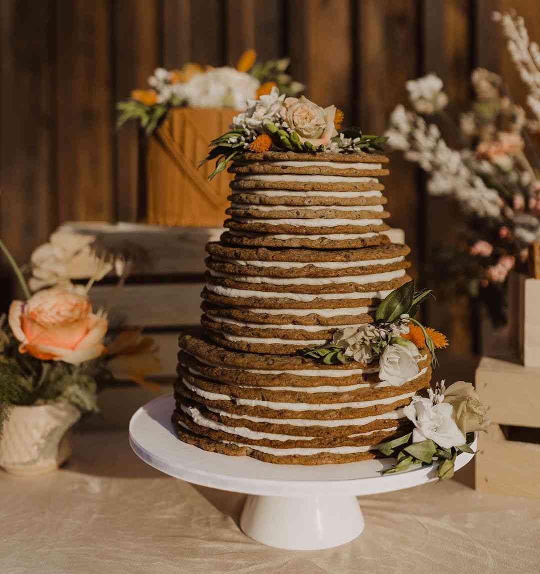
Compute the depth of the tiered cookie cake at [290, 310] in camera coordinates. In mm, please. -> Roughly 1073 mm.
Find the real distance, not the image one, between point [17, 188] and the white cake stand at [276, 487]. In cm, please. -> Roughly 99.6 cm.
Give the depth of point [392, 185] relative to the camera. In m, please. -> Roughly 1.880 m.
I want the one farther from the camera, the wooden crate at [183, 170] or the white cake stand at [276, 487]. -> The wooden crate.
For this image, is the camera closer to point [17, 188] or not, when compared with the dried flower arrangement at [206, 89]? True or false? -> False.
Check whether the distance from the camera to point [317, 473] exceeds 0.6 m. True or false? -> True.
